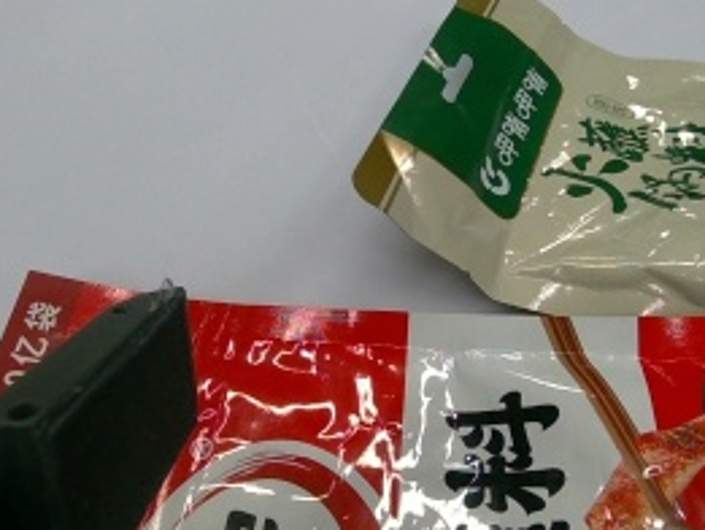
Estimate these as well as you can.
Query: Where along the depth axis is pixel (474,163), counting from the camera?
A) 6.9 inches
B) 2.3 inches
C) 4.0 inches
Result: A
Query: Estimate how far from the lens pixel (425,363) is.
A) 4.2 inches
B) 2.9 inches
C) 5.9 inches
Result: C
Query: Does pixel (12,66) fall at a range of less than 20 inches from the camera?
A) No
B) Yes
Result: B
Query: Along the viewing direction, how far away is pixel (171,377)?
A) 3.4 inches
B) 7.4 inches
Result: A
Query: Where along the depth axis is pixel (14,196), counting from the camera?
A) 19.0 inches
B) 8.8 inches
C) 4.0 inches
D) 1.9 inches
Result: B
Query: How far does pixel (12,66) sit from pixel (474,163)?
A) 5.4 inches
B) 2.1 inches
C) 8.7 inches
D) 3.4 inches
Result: C
